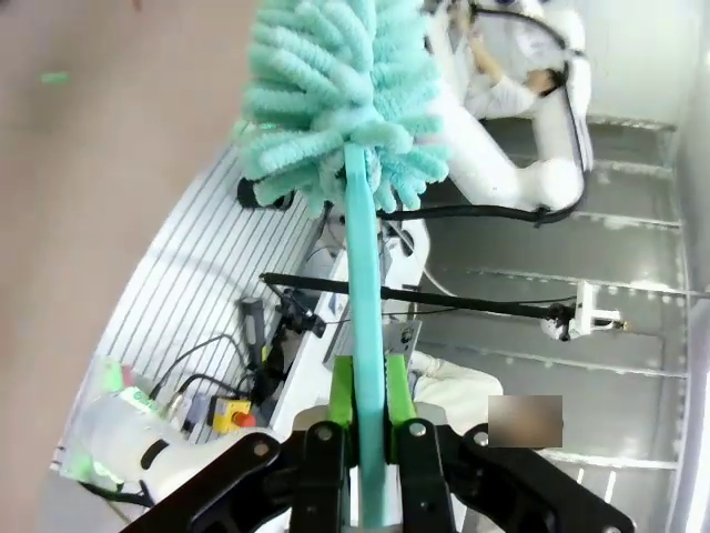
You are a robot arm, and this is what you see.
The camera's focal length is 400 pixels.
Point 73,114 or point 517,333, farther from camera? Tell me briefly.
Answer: point 517,333
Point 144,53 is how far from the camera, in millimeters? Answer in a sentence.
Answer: I'd say 445 millimeters.
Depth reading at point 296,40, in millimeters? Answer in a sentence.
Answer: I'd say 132 millimeters.
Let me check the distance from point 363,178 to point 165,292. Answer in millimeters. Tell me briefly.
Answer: Best guess: 679 millimeters.
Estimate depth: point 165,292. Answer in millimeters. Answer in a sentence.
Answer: I'd say 706 millimeters.
